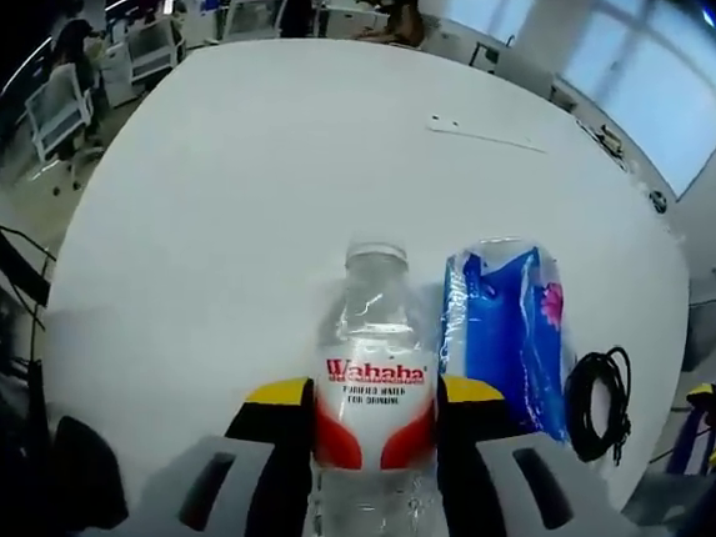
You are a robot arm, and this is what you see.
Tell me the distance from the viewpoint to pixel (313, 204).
Approx. 20.0 cm
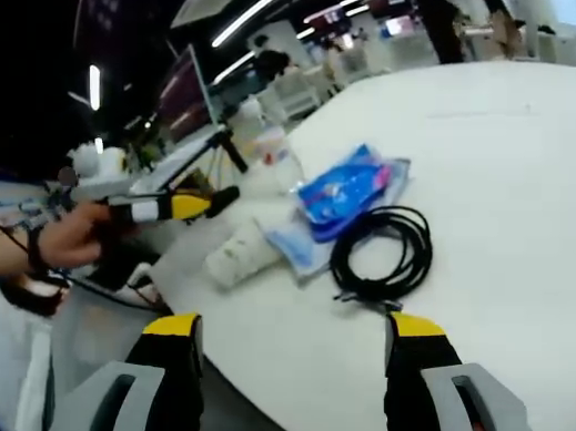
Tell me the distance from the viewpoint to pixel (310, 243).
Approx. 28.6 cm
